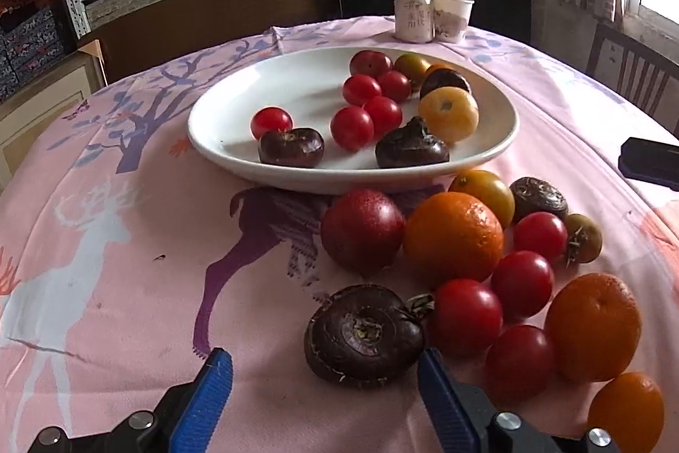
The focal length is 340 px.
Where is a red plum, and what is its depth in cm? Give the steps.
Location: (363, 231)
Edges: (342, 267), (382, 193)
Size in pixels = √((382 - 342)² + (267 - 193)²) = 84 px
Actual size ≈ 3.8 cm
Distance = focal length × actual size / size in pixels = 340 × 3.8 / 84 = 15.4 cm
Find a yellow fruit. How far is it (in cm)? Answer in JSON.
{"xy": [450, 115], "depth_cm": 19.7}
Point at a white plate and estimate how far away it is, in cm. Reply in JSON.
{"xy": [231, 139], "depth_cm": 24.1}
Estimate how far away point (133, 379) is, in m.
0.135
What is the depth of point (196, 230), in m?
0.195
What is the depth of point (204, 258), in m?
0.180
